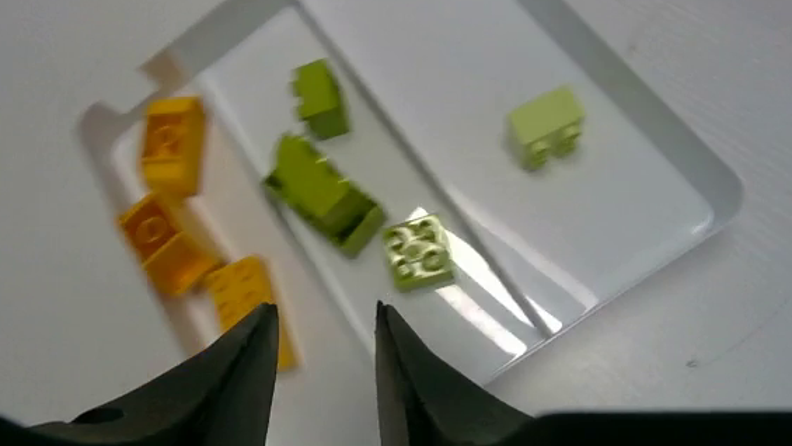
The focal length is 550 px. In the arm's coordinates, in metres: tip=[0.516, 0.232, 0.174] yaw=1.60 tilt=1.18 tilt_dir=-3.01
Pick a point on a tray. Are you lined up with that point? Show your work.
Tray: at (461, 25)
Where the gripper would land if lowered straight down: (409, 363)
Gap right in the picture ~ 0.038 m
Gap up in the picture ~ 0.192 m
Picture right, in the arm's axes = (cos(yaw), sin(yaw)) = (cos(1.60), sin(1.60)) = (-0.029, 1.000)
Picture up, in the arm's axes = (-sin(yaw), cos(yaw)) = (-1.000, -0.029)
Move = gap right * picture right + gap up * picture up = 0.038 * (-0.029, 1.000) + 0.192 * (-1.000, -0.029) = (-0.193, 0.032) m
Goal = tip + move = (0.516, 0.232) + (-0.193, 0.032) = (0.323, 0.264) m
Length of the move = sqrt((-0.193)**2 + 0.032**2) = 0.196 m
Lined up (within 0.02 m)? 0.196 >= 0.02, so no
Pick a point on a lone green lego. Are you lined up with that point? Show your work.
Lone green lego: at (545, 125)
Where the gripper would land if lowered straight down: (409, 363)
Gap right in the picture ~ 0.075 m
Gap up in the picture ~ 0.108 m
Picture right, in the arm's axes = (cos(yaw), sin(yaw)) = (cos(1.60), sin(1.60)) = (-0.029, 1.000)
Picture up, in the arm's axes = (-sin(yaw), cos(yaw)) = (-1.000, -0.029)
Move = gap right * picture right + gap up * picture up = 0.075 * (-0.029, 1.000) + 0.108 * (-1.000, -0.029) = (-0.110, 0.072) m
Goal = tip + move = (0.516, 0.232) + (-0.110, 0.072) = (0.406, 0.304) m
Length of the move = sqrt((-0.110)**2 + 0.072**2) = 0.131 m
Lined up (within 0.02 m)? 0.131 >= 0.02, so no
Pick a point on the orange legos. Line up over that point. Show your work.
Orange legos: at (160, 236)
Where the gripper would land if lowered straight down: (409, 363)
Gap right in the picture ~ -0.127 m
Gap up in the picture ~ 0.067 m
Picture right, in the arm's axes = (cos(yaw), sin(yaw)) = (cos(1.60), sin(1.60)) = (-0.029, 1.000)
Picture up, in the arm's axes = (-sin(yaw), cos(yaw)) = (-1.000, -0.029)
Move = gap right * picture right + gap up * picture up = -0.127 * (-0.029, 1.000) + 0.067 * (-1.000, -0.029) = (-0.063, -0.129) m
Goal = tip + move = (0.516, 0.232) + (-0.063, -0.129) = (0.453, 0.103) m
Length of the move = sqrt((-0.063)**2 + (-0.129)**2) = 0.144 m
Already lined up (within 0.02 m)? 0.144 >= 0.02, so no
